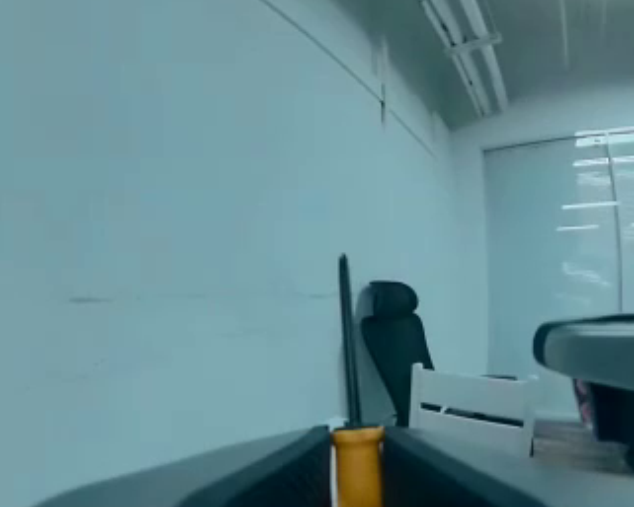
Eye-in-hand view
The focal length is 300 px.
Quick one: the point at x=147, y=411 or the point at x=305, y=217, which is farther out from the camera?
point at x=305, y=217
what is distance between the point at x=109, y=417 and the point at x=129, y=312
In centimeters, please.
22.4
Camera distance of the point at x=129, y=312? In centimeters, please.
58.7
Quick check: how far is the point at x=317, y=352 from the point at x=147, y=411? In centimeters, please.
57.4
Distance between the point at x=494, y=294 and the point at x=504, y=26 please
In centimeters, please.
248.0
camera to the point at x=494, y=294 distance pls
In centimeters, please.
211.7
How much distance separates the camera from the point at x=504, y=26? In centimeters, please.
208.9
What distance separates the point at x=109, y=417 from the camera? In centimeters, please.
51.4
